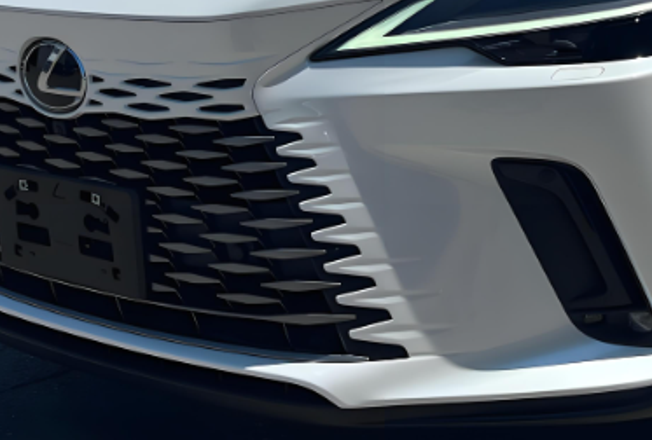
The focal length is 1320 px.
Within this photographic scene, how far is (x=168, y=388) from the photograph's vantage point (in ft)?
7.45

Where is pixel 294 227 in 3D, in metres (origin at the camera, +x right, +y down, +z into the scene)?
(-0.05, 0.01, 2.07)

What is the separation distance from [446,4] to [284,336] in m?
0.59

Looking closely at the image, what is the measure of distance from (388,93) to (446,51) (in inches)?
4.5

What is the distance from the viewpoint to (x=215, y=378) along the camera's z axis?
221 cm

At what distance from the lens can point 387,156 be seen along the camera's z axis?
2029 mm

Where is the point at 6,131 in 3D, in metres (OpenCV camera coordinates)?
(-0.57, -0.16, 2.43)

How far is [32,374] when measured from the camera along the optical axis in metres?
3.24

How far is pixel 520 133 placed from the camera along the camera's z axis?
6.59 ft

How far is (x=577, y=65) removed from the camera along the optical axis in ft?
6.57

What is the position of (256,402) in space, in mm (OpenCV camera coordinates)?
(-109, 291, 2177)

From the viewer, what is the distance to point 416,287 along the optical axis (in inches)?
82.1

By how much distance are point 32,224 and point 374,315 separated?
689 millimetres

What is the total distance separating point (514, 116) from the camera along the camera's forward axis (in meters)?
2.00

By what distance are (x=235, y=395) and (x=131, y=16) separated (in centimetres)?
63

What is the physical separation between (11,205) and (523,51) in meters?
1.00

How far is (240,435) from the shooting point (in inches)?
112

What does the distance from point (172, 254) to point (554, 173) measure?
0.64 metres
